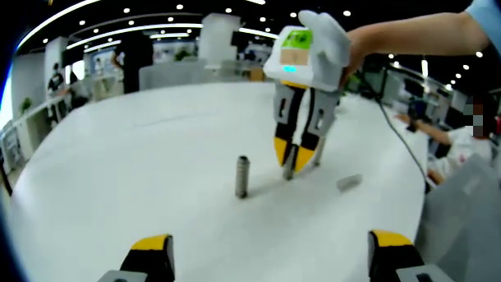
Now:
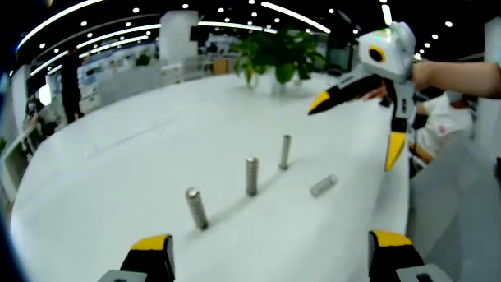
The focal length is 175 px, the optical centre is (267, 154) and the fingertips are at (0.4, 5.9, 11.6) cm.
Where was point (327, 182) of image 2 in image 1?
[353, 180]
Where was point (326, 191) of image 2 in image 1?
[351, 187]
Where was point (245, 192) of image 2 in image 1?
[281, 177]
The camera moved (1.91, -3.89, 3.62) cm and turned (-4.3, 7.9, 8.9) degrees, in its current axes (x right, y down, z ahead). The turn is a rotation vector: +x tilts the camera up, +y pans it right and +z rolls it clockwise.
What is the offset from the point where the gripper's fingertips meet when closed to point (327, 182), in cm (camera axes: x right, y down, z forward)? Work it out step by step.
Same point in image 1: (353, 180)
Lens distortion: small
Corrected for the turn = (353, 180) rotated by (4.3, -7.9, -8.9) degrees = (326, 155)
Disparity in y = 155 - 182 = -27 px
Pixels from centre = 155 - 154 = 1 px
Depth = (focal length × move down - pixels from centre × move ahead) / disparity = (175 × (-3.89) - 1 × 3.62) / (-27) = (-680.75 - 3.62) / (-27) = -684.37 / (-27) = 25.3 cm
Right of the camera ≈ 9.1 cm
Down from the camera ≈ 4.2 cm
From the fingertips = (right, down, depth) - fingertips = (9.1, 4.2, 25.3) - (0.4, 5.9, 11.6) = (8.7, -1.7, 13.7) cm
Would closing now pinch that exact spot? no
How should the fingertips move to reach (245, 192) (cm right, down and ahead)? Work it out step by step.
Same point in image 1: (281, 177)
Lens distortion: small
Corrected for the turn = (281, 177) rotated by (4.3, -7.9, -8.9) degrees = (259, 163)
Disparity in y = 163 - 192 = -29 px
Pixels from centre = 163 - 154 = 9 px
Depth = (focal length × move down - pixels from centre × move ahead) / disparity = (175 × (-3.89) - 9 × 3.62) / (-29) = (-680.75 - 32.58) / (-29) = -713.33 / (-29) = 24.6 cm
Right of the camera ≈ -3.1 cm
Down from the camera ≈ 5.5 cm
From the fingertips = (right, down, depth) - fingertips = (-3.1, 5.5, 24.6) - (0.4, 5.9, 11.6) = (-3.5, -0.4, 13.0) cm
Would closing now pinch that exact spot? no
